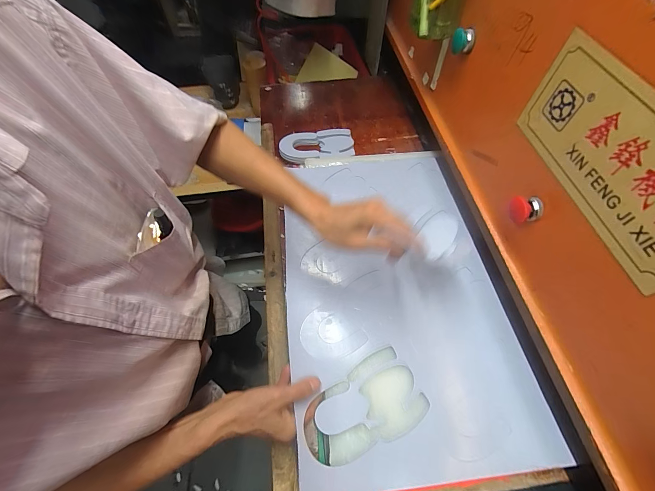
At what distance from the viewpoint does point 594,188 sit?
32.5cm

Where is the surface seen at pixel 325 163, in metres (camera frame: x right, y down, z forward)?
(-0.004, -0.188, 0.681)

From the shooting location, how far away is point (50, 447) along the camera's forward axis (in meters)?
0.23

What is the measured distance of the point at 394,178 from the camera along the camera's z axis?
0.67m

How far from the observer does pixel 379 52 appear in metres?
0.92

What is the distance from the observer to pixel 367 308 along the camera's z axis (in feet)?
1.65

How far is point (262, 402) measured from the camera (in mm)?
362

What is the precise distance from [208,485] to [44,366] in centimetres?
124.1

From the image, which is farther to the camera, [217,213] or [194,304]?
[217,213]

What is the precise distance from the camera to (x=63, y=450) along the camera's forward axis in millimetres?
236

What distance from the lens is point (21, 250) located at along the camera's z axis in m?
0.17

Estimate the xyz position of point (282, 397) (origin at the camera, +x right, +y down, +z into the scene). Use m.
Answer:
(-0.056, 0.190, 0.371)

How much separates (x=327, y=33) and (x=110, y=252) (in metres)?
1.31

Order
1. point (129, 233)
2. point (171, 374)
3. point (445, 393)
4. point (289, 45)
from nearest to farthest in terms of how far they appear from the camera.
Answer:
1. point (129, 233)
2. point (171, 374)
3. point (445, 393)
4. point (289, 45)

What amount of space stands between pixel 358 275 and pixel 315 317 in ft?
0.35

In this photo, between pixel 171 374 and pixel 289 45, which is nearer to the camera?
pixel 171 374

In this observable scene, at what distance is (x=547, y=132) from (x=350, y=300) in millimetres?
363

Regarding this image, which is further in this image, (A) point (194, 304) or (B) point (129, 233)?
(A) point (194, 304)

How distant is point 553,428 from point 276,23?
57.70 inches

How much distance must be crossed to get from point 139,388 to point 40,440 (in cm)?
9.0

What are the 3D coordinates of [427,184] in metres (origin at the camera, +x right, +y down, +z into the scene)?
(0.223, -0.136, 0.659)

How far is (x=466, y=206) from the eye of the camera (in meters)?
0.58

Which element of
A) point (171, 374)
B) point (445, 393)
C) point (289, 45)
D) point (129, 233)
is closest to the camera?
point (129, 233)
